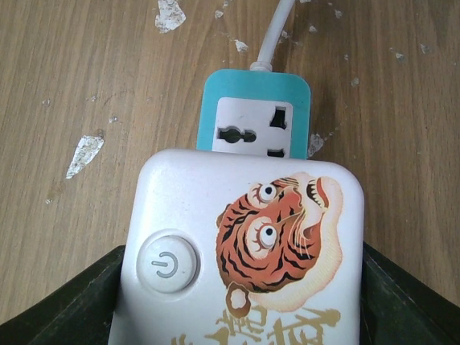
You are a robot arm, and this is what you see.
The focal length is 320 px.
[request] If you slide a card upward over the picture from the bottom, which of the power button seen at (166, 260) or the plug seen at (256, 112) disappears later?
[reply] the plug
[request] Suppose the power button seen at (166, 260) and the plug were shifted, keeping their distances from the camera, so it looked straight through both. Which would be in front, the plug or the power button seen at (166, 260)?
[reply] the power button
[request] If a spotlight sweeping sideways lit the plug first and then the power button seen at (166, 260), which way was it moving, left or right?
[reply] left
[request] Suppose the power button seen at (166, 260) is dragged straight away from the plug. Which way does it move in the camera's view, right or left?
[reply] left
